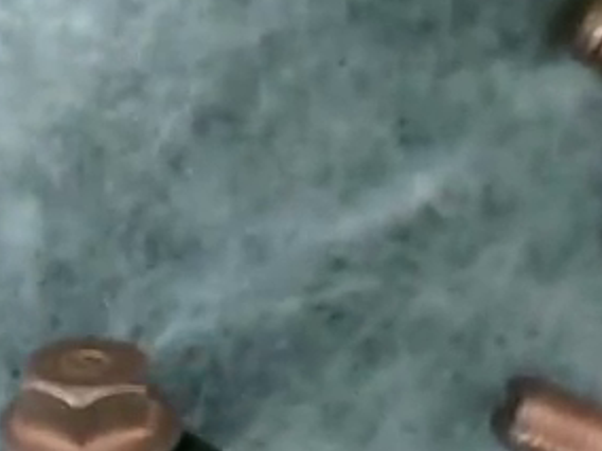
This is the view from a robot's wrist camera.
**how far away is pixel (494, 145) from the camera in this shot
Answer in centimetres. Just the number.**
12.1

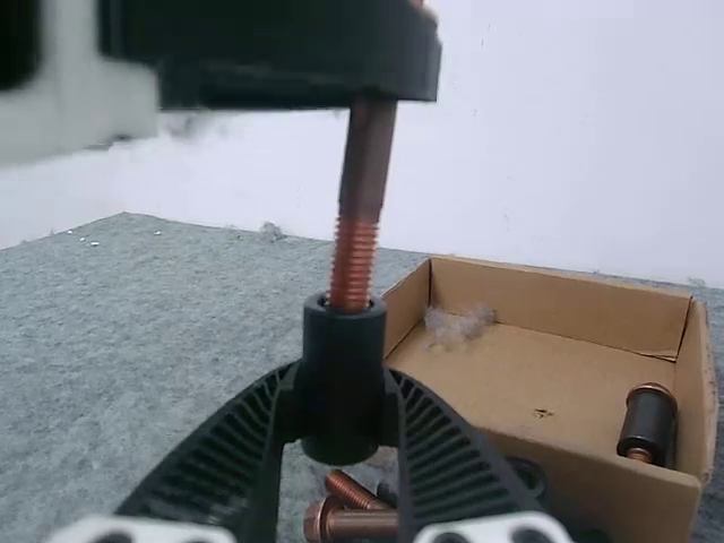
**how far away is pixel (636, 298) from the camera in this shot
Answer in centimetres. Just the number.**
29.0

